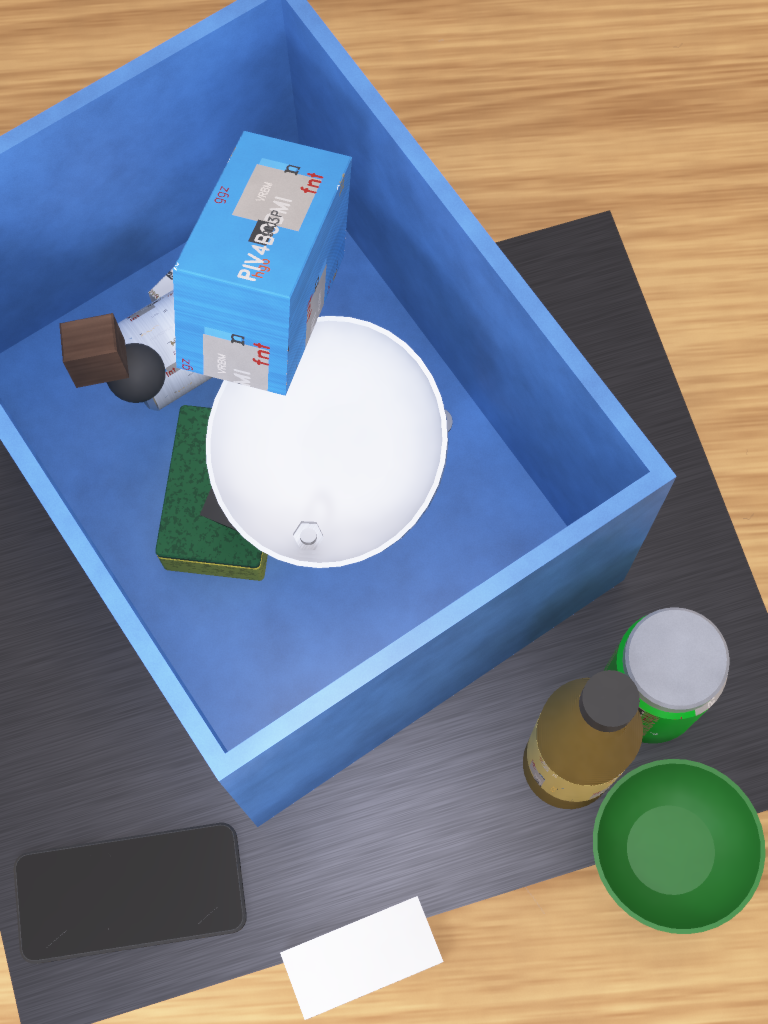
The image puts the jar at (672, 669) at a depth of 93 centimetres.
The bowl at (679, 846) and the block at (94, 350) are 49 centimetres apart.
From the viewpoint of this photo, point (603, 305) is 113 centimetres away.
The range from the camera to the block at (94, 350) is 98 centimetres.
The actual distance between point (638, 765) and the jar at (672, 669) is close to 12 centimetres.
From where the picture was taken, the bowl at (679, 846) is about 101 centimetres away.
